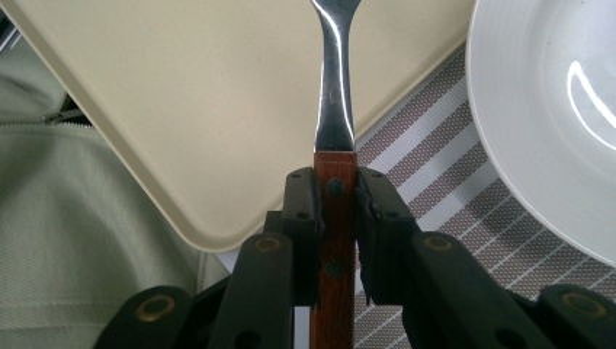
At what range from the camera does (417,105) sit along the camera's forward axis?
0.195 m

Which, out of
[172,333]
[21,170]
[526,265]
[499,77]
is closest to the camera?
[172,333]

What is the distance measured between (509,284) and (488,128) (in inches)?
3.81

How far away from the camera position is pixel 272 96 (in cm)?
21.2

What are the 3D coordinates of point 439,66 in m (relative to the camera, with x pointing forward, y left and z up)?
(0.180, -0.076, 0.062)

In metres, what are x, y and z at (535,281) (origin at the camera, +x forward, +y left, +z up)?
(0.182, -0.132, -0.062)

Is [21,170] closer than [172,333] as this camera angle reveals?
No

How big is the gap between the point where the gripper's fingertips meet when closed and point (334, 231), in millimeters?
20

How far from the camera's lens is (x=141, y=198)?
27.1cm

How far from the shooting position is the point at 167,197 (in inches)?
9.05

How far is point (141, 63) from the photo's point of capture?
0.761 ft

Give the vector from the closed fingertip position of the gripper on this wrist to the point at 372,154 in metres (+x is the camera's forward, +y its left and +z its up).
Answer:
(0.089, -0.033, 0.019)

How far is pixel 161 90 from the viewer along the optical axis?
0.229m

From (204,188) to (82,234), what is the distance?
0.121 m

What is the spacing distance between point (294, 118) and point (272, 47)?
1.99 inches

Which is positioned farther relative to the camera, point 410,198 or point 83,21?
point 83,21

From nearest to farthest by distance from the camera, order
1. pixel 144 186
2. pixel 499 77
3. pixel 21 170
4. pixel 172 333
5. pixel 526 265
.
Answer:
pixel 172 333
pixel 499 77
pixel 526 265
pixel 144 186
pixel 21 170

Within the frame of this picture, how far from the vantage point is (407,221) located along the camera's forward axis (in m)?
0.073

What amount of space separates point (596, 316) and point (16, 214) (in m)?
0.340

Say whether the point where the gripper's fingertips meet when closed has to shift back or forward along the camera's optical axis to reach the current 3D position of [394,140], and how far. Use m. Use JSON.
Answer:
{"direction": "forward", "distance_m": 0.086}

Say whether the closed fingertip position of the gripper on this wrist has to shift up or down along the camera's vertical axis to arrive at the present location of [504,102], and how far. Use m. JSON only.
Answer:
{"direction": "up", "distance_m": 0.043}

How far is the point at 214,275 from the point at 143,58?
174 millimetres

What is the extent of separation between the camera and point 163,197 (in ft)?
0.749

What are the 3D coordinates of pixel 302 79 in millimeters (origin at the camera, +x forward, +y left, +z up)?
(208, 3, 62)

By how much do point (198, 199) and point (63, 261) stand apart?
12.6 centimetres

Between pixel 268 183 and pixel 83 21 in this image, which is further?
pixel 83 21

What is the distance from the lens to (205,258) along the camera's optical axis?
25.8 centimetres
